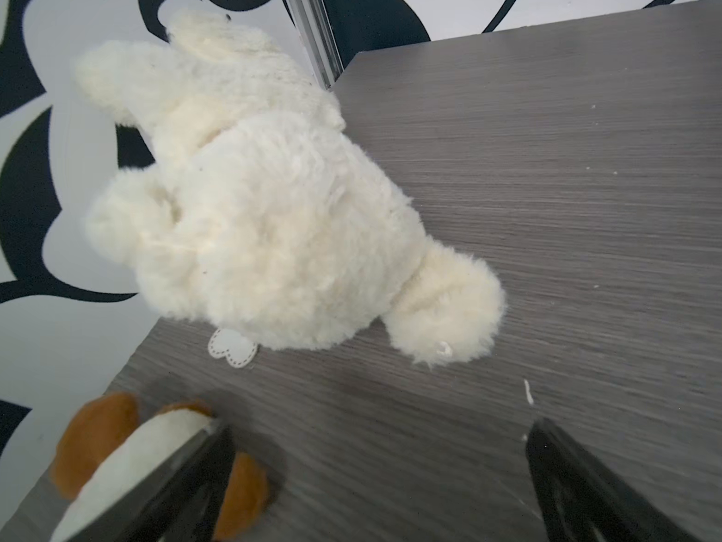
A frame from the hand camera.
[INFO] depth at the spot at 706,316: 132 mm
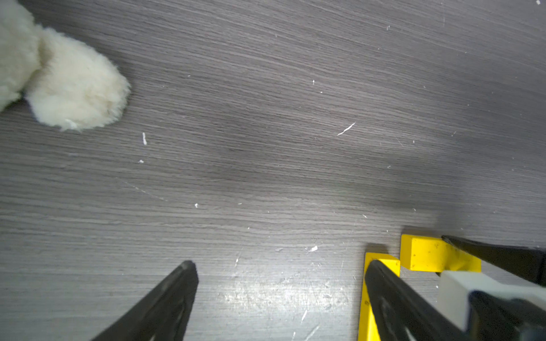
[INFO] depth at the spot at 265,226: 175 mm
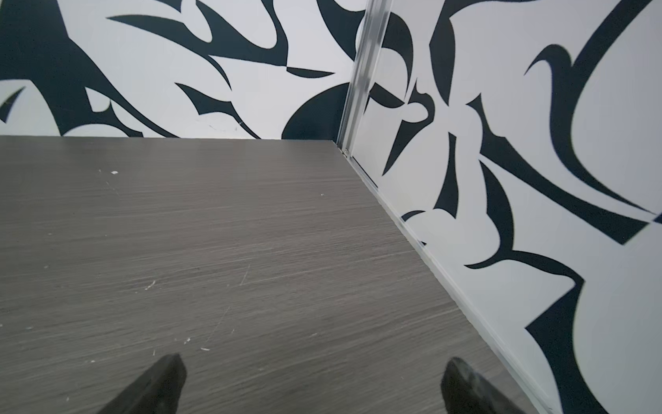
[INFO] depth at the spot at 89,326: 218 mm
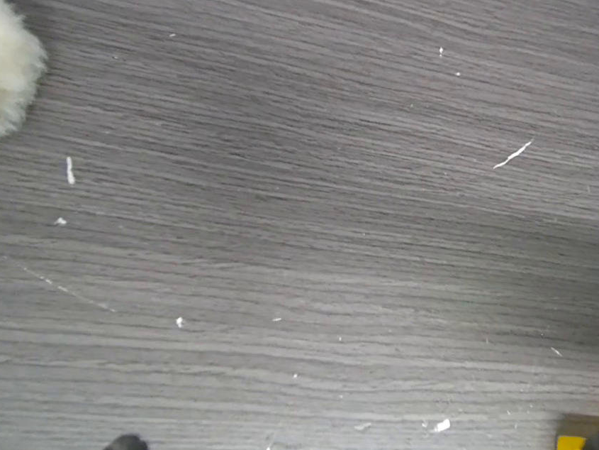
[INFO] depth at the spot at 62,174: 189 mm
